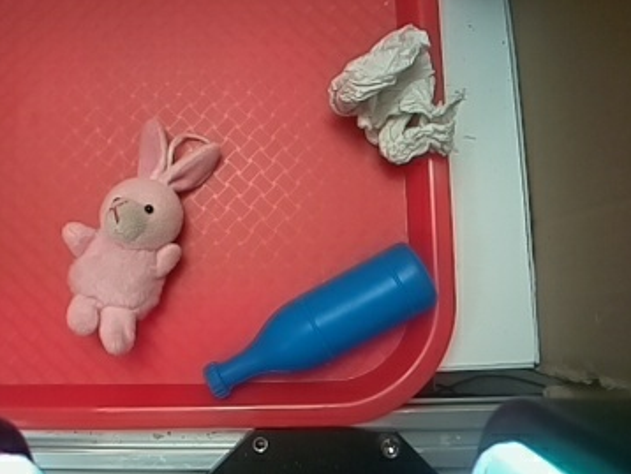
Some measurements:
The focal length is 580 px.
### Where in the image can you see the blue bottle?
(325, 323)

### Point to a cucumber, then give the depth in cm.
no cucumber in view

### I need to know: is the pink plush bunny over 40 centimetres from the camera? True or false?
false

### How far is the white paper at pixel (393, 94) from me, looking through this camera?
roughly 25.5 centimetres

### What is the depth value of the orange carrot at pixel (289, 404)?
no orange carrot in view

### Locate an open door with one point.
not in view

